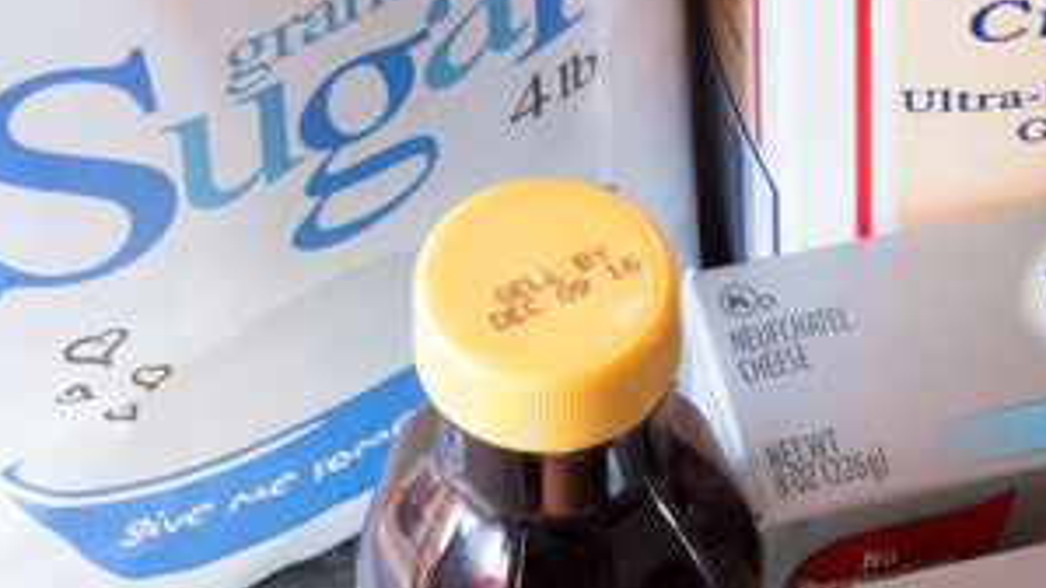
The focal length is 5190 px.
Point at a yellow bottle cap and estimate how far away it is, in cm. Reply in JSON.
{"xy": [547, 316], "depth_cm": 61.1}
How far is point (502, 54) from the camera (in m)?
0.709
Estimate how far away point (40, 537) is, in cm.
70.9
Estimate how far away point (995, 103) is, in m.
0.712
